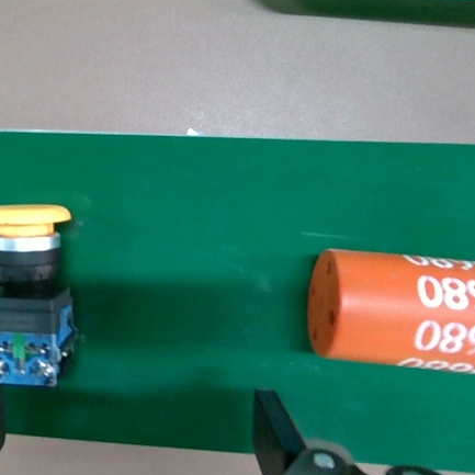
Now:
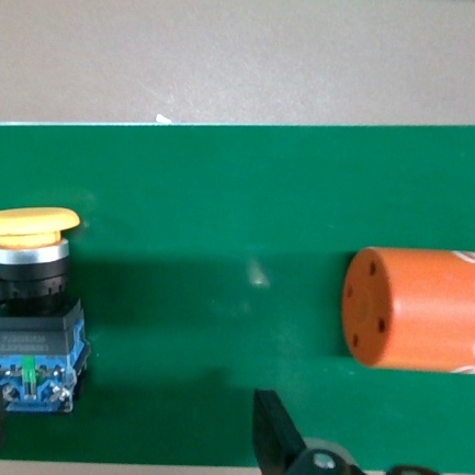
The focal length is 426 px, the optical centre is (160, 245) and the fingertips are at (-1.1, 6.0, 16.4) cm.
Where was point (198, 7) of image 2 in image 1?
[228, 33]
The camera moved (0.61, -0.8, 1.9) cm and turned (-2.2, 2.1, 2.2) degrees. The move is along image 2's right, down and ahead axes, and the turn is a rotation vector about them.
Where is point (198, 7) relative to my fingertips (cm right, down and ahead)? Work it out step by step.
In image 1: (228, 33)
Lens distortion: small
Corrected for the turn = (228, 33) rotated by (2.2, -2.1, -2.2) degrees = (205, 11)
Shift in x = 205 - 198 = 7 px, too small to triangulate
Depth by eye ~ 23.3 cm
Right of the camera ~ 2.1 cm
Down from the camera ~ -13.2 cm
From the fingertips = (right, down, depth) - fingertips = (2.1, -13.2, 23.3) - (-1.1, 6.0, 16.4) = (3.2, -19.2, 6.9) cm
Would the fingertips close on that exact spot? no
